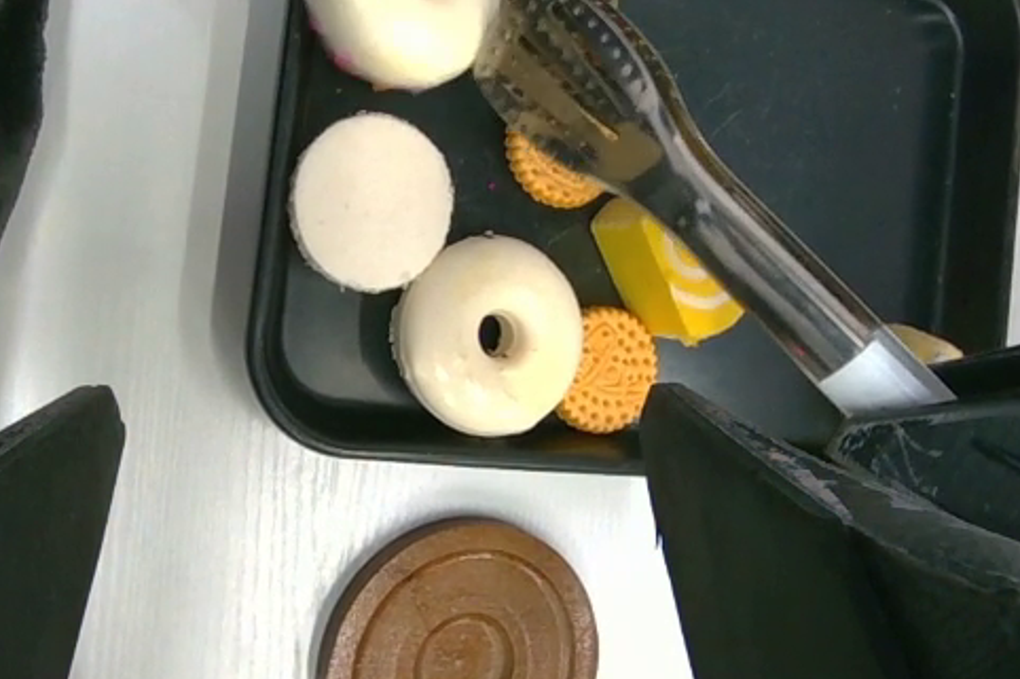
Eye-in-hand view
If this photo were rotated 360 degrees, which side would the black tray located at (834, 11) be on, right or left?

right

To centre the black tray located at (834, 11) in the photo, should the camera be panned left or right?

right

